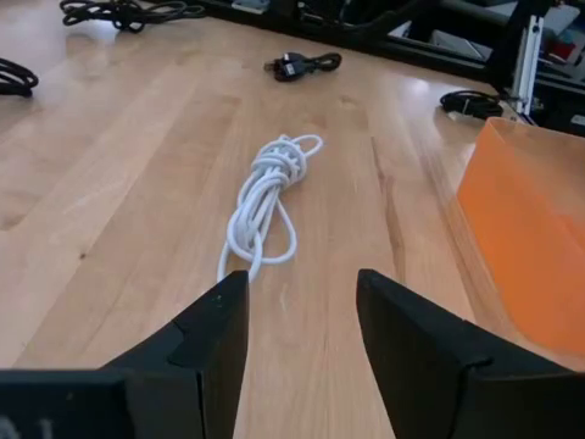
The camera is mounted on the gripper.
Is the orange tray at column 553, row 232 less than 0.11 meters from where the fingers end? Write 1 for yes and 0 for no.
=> 0
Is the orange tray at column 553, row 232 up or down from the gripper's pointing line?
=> down
